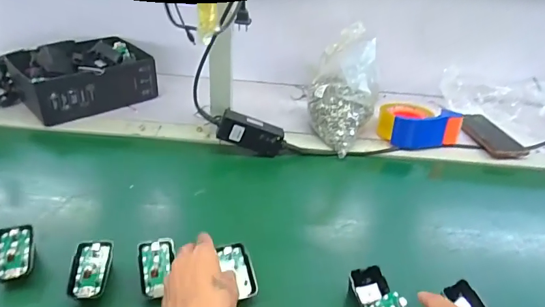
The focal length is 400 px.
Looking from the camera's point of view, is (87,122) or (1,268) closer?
(1,268)

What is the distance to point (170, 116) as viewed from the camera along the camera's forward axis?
2.698 feet

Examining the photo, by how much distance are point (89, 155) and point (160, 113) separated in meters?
0.16

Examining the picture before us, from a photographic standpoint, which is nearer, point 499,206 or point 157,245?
point 157,245

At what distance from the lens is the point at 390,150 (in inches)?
30.52

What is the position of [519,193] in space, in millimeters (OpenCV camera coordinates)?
(523, 85, 841)

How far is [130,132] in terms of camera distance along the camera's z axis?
2.495 feet

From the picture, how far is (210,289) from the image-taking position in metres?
0.38

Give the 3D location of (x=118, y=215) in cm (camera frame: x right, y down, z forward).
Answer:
(-33.0, 13.2, 85.3)

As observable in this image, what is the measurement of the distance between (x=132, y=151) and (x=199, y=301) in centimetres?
54.9

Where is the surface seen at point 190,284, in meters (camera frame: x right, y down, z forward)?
(-0.079, 0.126, 0.383)

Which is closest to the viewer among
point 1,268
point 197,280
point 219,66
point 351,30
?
point 197,280

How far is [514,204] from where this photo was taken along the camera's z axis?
0.85 m

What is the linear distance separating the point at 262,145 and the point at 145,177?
0.31 metres

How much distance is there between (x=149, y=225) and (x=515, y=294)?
3.020ft

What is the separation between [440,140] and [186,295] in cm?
60.0

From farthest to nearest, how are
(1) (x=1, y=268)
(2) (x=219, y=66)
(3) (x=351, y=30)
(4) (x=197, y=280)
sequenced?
1. (3) (x=351, y=30)
2. (2) (x=219, y=66)
3. (1) (x=1, y=268)
4. (4) (x=197, y=280)

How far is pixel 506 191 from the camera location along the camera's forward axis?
0.85 metres

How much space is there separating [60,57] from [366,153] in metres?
0.65

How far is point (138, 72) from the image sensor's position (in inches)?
32.89

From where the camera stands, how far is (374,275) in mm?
490

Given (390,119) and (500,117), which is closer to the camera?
(390,119)

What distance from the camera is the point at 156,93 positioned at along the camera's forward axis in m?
0.88
